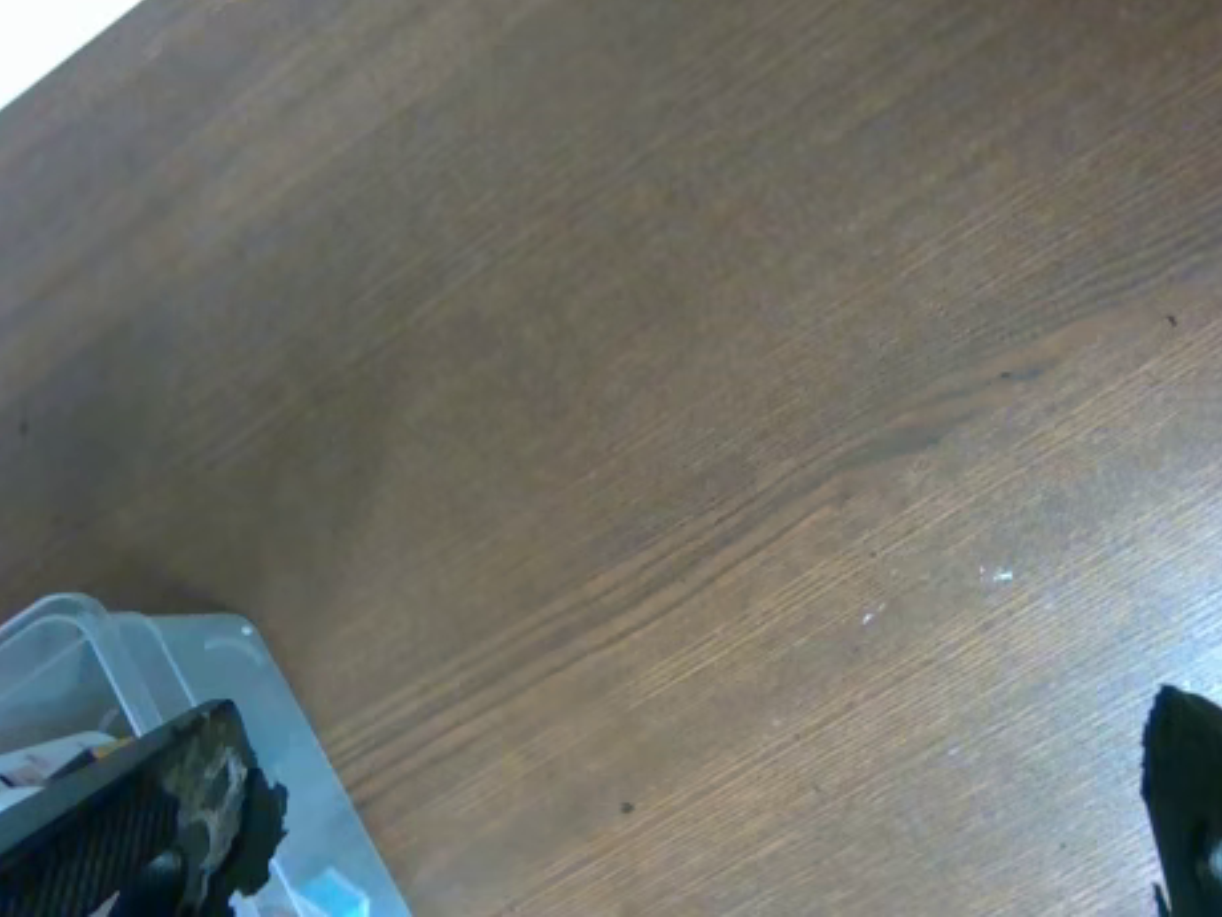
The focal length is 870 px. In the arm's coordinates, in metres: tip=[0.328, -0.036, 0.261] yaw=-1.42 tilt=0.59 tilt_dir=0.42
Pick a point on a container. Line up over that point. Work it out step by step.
Container: at (49, 652)
Spot straight below the gripper: (783, 610)
Gap right in the image ≈ -0.274 m
Gap up in the image ≈ -0.016 m
Image right, in the arm's axes = (cos(yaw), sin(yaw)) = (cos(-1.42), sin(-1.42)) = (0.150, -0.989)
Image up, in the arm's axes = (-sin(yaw), cos(yaw)) = (0.989, 0.150)
Move = gap right · image right + gap up · image up = -0.274 · (0.150, -0.989) + (-0.016) · (0.989, 0.150) = (-0.057, 0.269) m
Target = tip + move = (0.328, -0.036) + (-0.057, 0.269) = (0.271, 0.233) m
Length of the move = √((-0.057)² + 0.269²) = 0.275 m
Lined up before the move (within 0.02 m)? 0.275 ≥ 0.02, so no
